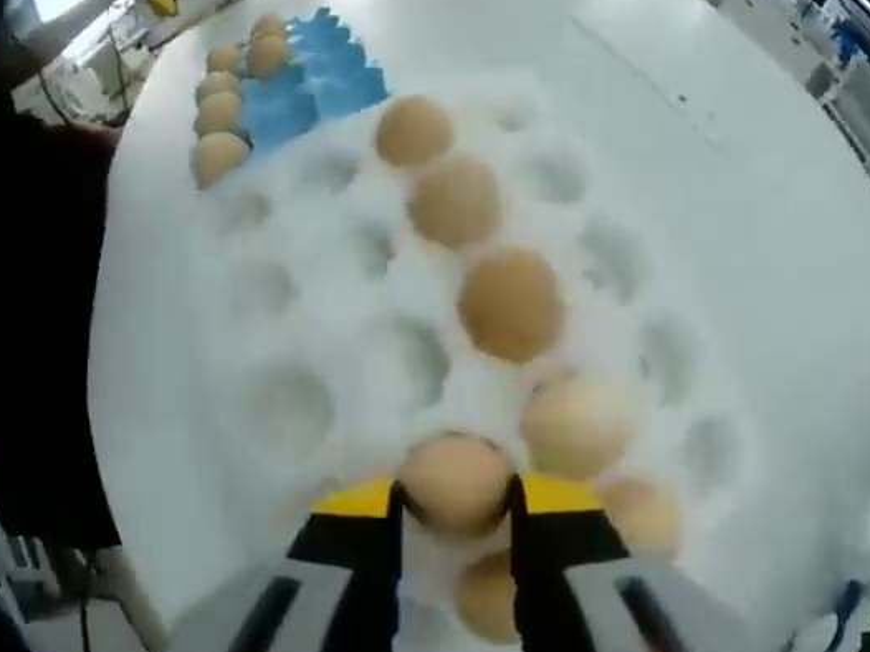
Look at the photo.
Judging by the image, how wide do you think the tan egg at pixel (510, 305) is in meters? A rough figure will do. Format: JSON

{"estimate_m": 0.04}

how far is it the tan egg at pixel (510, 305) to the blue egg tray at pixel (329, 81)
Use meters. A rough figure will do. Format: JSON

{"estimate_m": 0.20}

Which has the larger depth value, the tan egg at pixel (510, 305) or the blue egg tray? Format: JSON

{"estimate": "blue egg tray"}

